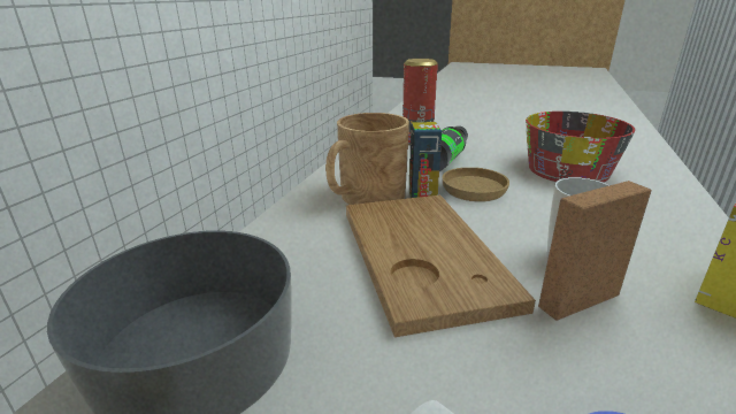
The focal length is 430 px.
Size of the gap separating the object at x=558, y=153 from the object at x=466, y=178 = 6.1 cm
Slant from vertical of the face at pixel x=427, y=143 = 0°
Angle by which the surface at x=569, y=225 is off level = 90°
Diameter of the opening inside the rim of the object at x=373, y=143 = 7.8 cm
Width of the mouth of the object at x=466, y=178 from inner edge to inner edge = 7.9 cm
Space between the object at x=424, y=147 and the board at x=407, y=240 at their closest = 0.7 cm
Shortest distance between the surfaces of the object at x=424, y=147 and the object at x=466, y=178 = 1.2 cm
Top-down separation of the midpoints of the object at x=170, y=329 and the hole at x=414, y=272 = 18.2 cm
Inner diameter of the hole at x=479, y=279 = 1.3 cm
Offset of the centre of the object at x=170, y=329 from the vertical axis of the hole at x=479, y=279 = 22.8 cm
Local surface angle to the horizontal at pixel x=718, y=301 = 90°
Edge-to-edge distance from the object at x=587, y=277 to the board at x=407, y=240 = 0.8 cm
